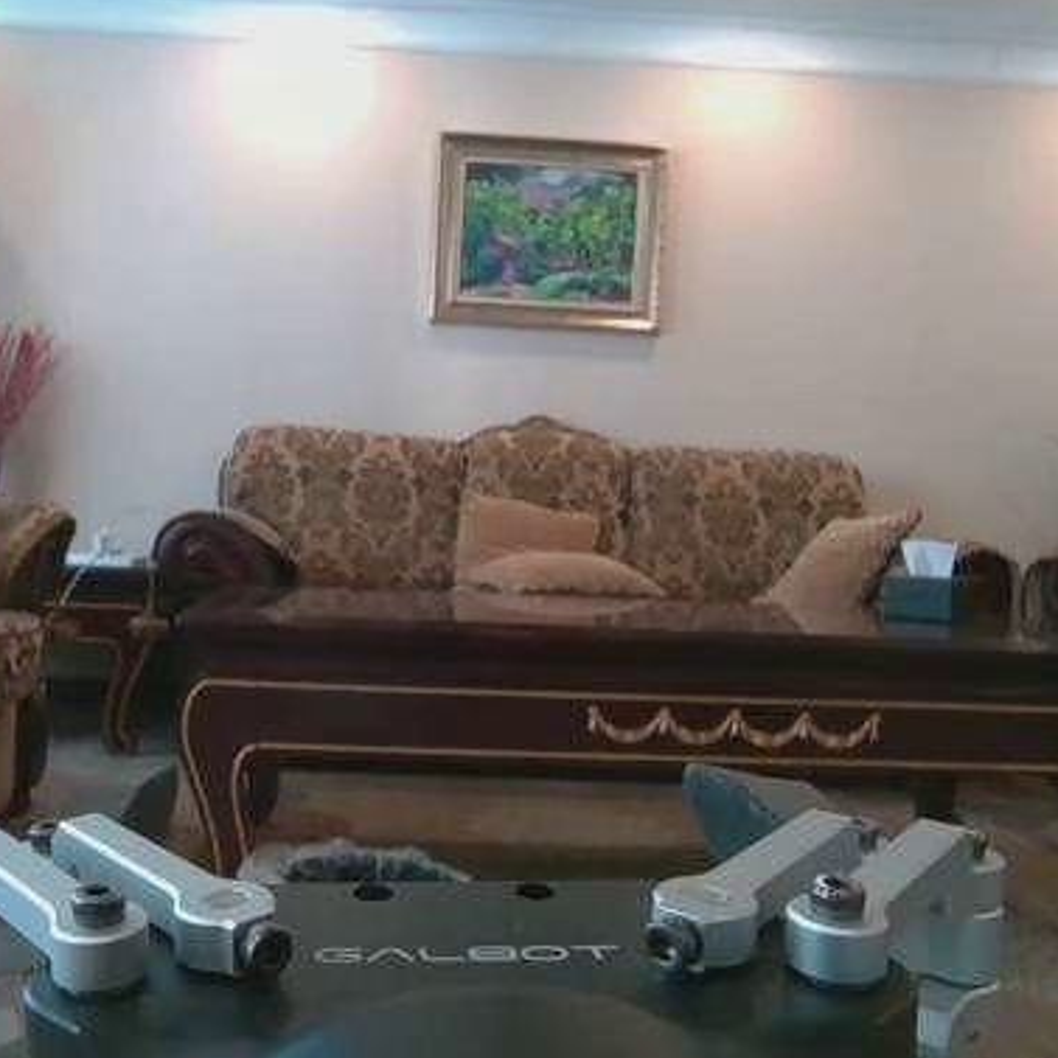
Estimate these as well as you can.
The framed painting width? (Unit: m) 0.769
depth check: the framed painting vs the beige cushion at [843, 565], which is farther framed painting
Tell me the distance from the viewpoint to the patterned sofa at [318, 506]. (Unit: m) 3.465
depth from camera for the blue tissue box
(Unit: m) 2.079
